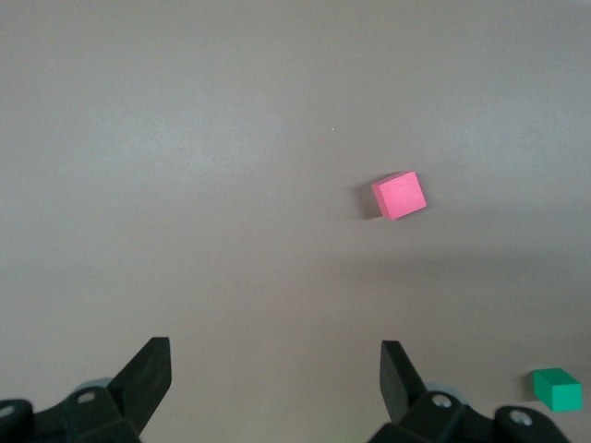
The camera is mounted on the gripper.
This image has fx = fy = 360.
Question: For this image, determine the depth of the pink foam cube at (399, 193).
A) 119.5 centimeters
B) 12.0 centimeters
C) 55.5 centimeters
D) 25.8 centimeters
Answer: C) 55.5 centimeters

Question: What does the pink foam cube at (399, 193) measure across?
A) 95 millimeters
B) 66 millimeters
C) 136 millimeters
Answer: B) 66 millimeters

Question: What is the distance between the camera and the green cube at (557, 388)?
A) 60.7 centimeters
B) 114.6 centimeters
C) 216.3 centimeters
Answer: A) 60.7 centimeters

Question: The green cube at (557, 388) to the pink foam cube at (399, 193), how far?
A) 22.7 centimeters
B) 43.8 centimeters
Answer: B) 43.8 centimeters

